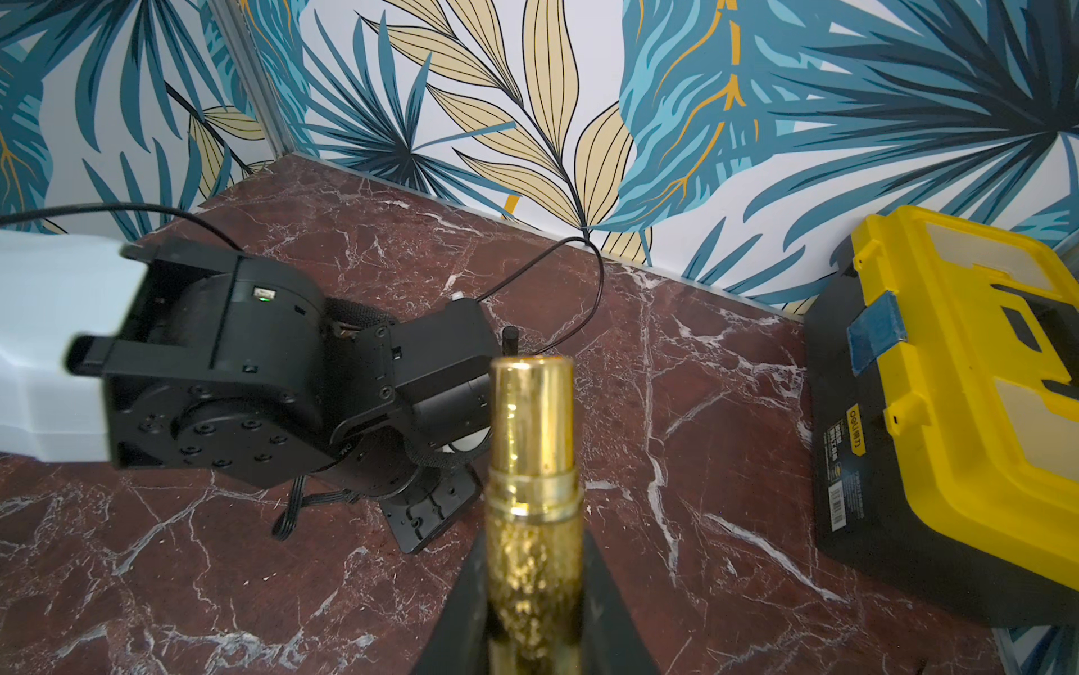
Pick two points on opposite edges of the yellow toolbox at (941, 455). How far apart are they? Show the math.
Physical size ≈ 36.2 cm
Opposite edges: (941, 214), (941, 606)
Size in pixels = 606 − 214 = 392 px
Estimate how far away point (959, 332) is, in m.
0.307
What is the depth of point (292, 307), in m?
0.166
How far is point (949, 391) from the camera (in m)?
0.283
